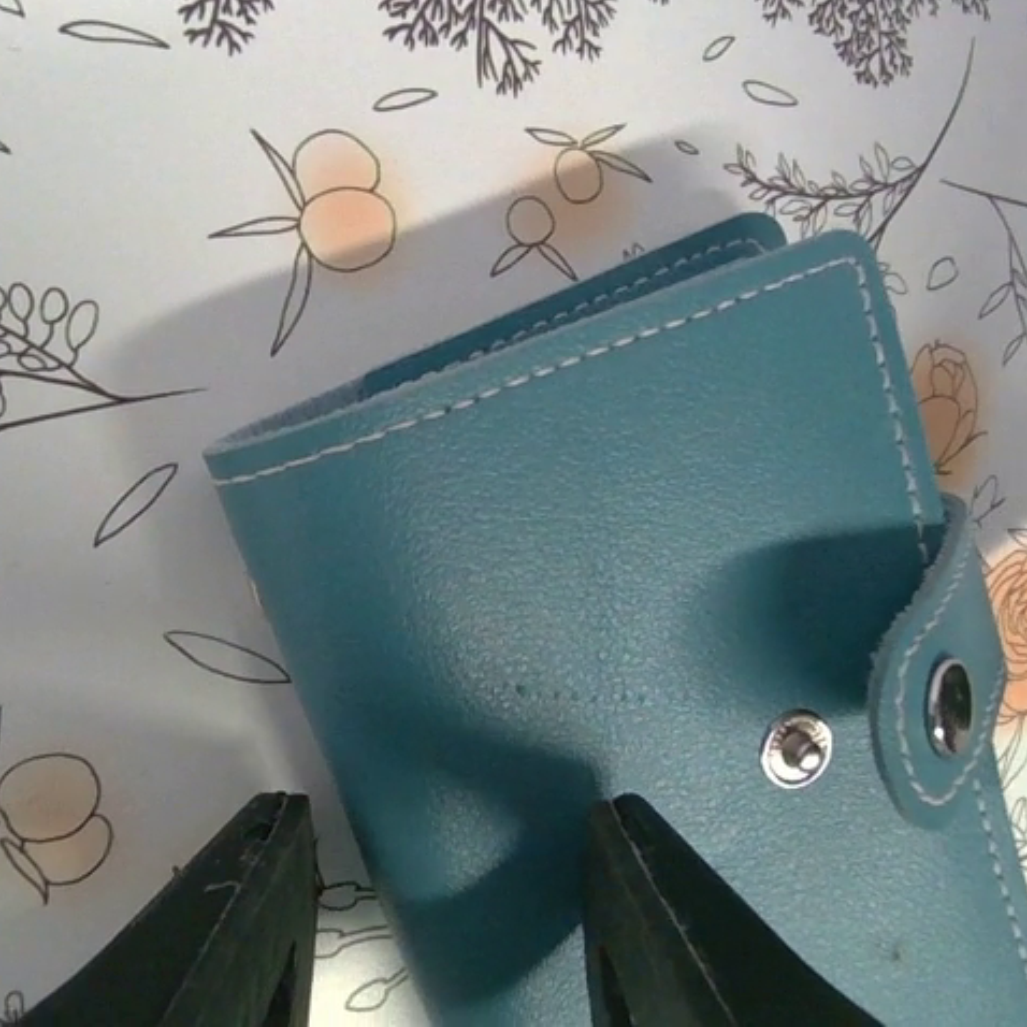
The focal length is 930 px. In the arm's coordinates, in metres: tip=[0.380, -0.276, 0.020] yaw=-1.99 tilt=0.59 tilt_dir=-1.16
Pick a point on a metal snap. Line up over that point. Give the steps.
Metal snap: pixel (796, 748)
Where the gripper would land: (453, 845)
Error right in the picture ≈ 0.035 m
Error up in the picture ≈ 0.008 m
Picture right, in the arm's axes = (cos(yaw), sin(yaw)) = (cos(-1.99), sin(-1.99)) = (-0.407, -0.913)
Picture up, in the arm's axes = (-sin(yaw), cos(yaw)) = (0.913, -0.407)
Move = error right * picture right + error up * picture up = 0.035 * (-0.407, -0.913) + 0.008 * (0.913, -0.407) = (-0.007, -0.035) m
New position = tip + move = (0.380, -0.276) + (-0.007, -0.035) = (0.373, -0.311) m
Distance to move = sqrt((-0.007)^2 + (-0.035)^2) = 0.036 m
Already lined up (within 0.02 m)? 0.036 >= 0.02, so no
